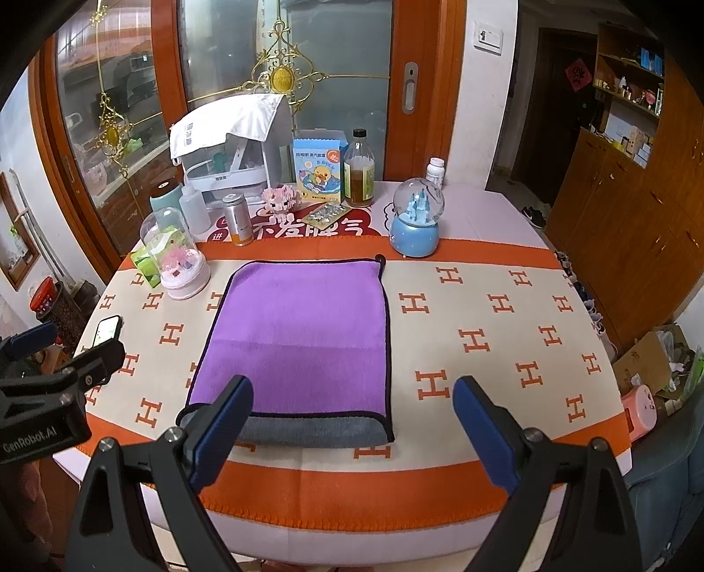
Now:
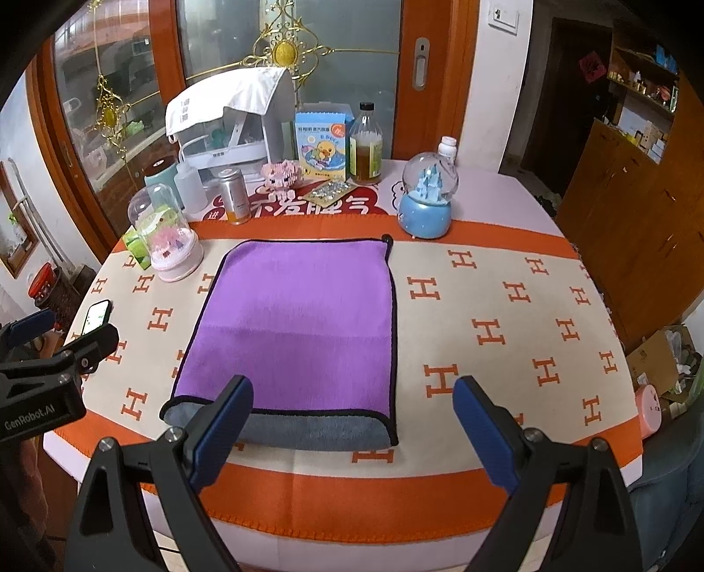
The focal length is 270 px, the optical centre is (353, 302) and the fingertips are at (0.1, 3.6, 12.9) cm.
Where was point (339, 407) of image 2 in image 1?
[340, 409]
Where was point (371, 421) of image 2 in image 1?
[370, 421]
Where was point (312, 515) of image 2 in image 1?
[319, 507]
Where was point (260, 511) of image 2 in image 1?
[272, 506]
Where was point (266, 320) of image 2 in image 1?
[272, 334]
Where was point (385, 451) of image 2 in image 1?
[383, 447]
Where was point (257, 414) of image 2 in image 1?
[266, 418]
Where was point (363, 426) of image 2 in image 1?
[363, 425]
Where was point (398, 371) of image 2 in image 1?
[392, 376]
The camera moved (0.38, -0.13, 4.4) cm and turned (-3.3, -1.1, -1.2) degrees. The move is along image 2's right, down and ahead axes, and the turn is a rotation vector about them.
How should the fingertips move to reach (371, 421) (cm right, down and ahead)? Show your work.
Same point in image 1: (370, 421)
Lens distortion: small
Corrected for the turn = (370, 421) rotated by (3.3, 1.1, 1.2) degrees = (372, 403)
Shift in y = 403 − 421 = -18 px
Pixels from centre = 403 − 302 = 101 px
Depth = (focal length × move down − pixels from centre × move ahead) ÷ shift = (270 × (-0.13) − 101 × 4.4) ÷ (-18) = (-35.1 − 444.4) ÷ (-18) = -479.5 ÷ (-18) = 26.6 cm
Right of the camera ≈ 2.0 cm
Down from the camera ≈ 12.7 cm
Offset = (right, down, depth) − fingertips = (2.0, 12.7, 26.6) − (0.1, 3.6, 12.9) = (1.9, 9.1, 13.7) cm
Is that point where the fingertips would close? no
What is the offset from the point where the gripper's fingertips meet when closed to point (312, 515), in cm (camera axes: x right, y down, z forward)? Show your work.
Same point in image 1: (319, 507)
Lens distortion: too large to triangulate
Estimated depth ≈ 22.1 cm
Right of the camera ≈ -4.4 cm
Down from the camera ≈ 23.0 cm
Offset = (right, down, depth) − fingertips = (-4.4, 23.0, 22.1) − (0.1, 3.6, 12.9) = (-4.5, 19.4, 9.2) cm
Is that point where the fingertips would close? no
